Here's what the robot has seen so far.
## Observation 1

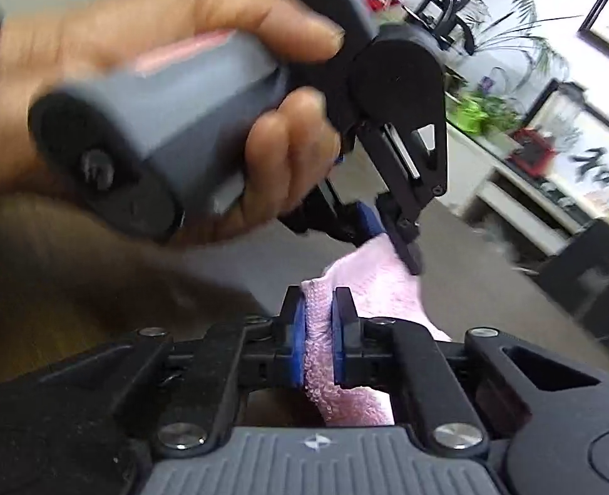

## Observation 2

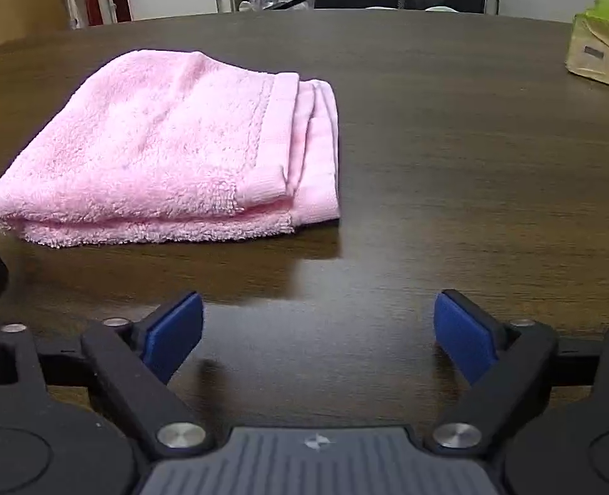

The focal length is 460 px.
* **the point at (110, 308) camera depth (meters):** 0.18
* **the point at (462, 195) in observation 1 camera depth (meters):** 1.56
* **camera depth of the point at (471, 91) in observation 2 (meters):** 0.30
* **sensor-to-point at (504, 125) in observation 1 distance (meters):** 1.62
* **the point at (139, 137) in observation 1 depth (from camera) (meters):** 0.09
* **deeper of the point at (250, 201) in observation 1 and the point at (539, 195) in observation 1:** point at (539, 195) in observation 1
